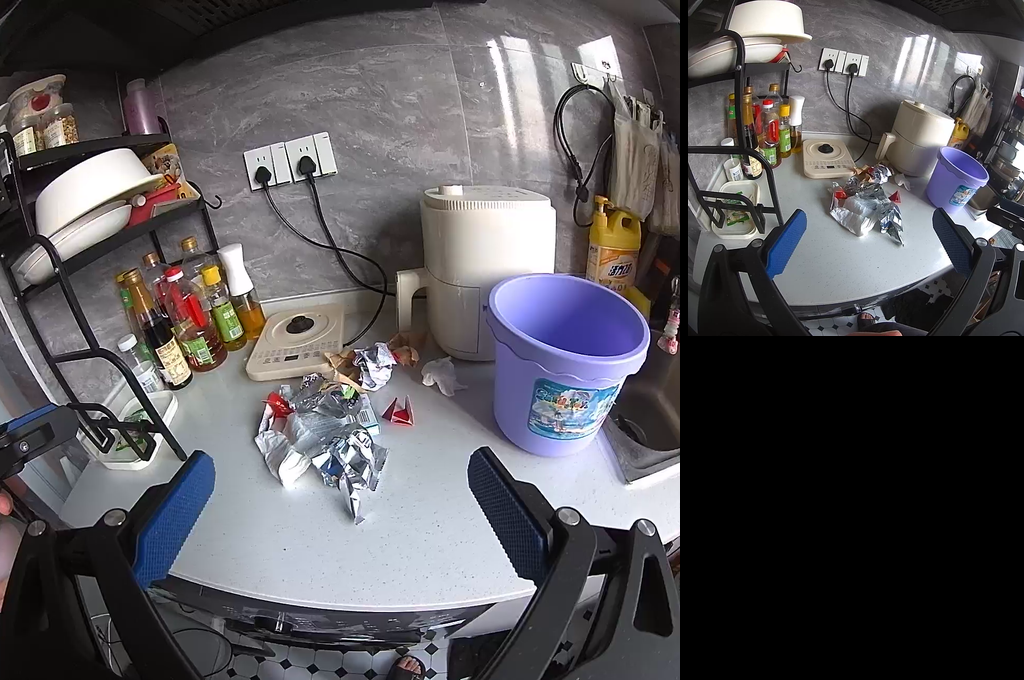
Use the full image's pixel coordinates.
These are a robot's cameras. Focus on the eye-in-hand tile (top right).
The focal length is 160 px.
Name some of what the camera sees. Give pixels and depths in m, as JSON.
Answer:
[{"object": "worktop", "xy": [830, 263], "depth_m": 0.276}]

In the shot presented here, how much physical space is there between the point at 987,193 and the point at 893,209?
2.297 feet

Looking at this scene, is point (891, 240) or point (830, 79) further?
point (830, 79)

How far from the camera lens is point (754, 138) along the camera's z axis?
14.62 inches

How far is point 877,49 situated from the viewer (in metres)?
0.476

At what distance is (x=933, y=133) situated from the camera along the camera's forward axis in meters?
0.479

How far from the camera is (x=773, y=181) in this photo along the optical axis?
0.778ft

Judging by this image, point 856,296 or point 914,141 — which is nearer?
point 856,296

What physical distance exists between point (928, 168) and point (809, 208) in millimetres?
453

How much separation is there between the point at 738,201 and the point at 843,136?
48.3 centimetres

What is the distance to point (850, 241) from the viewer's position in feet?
1.077

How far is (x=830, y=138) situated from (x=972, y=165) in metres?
0.571

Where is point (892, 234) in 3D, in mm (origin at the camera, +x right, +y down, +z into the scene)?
(86, 160, 353)

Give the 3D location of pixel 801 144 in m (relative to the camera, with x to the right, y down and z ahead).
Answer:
(-0.212, -0.090, 0.586)

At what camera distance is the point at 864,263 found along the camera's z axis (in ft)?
0.944

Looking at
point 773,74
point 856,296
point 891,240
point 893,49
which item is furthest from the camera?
point 893,49

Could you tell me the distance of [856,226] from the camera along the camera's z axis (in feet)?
1.132

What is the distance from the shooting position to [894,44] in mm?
469
